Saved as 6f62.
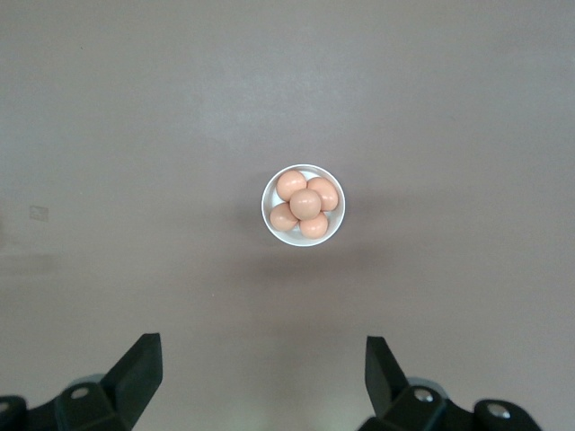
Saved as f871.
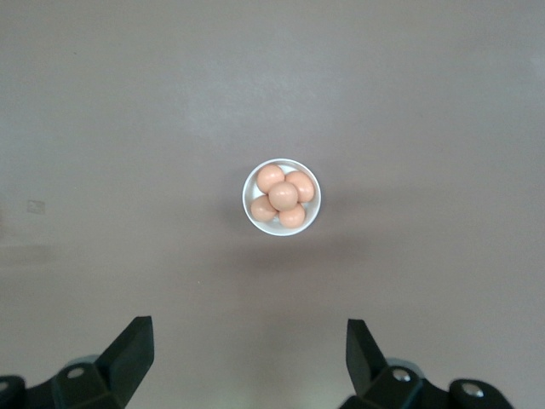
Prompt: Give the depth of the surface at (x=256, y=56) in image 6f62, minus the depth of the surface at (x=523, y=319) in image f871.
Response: -9.3 cm

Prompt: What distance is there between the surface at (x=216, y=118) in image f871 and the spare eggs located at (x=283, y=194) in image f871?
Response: 16.6 cm

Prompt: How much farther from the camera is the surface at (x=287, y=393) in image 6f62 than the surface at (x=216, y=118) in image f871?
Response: 8.4 cm

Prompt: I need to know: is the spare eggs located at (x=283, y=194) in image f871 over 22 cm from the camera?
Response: yes

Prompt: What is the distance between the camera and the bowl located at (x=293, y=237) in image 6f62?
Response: 51.4 cm

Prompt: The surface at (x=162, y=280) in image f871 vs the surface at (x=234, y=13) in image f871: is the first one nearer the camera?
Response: no

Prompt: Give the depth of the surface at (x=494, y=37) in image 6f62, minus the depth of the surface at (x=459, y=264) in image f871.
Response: -8.0 cm

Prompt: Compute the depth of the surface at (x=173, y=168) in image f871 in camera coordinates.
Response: 54.4 cm

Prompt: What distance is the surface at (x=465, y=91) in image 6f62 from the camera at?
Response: 50.9 cm

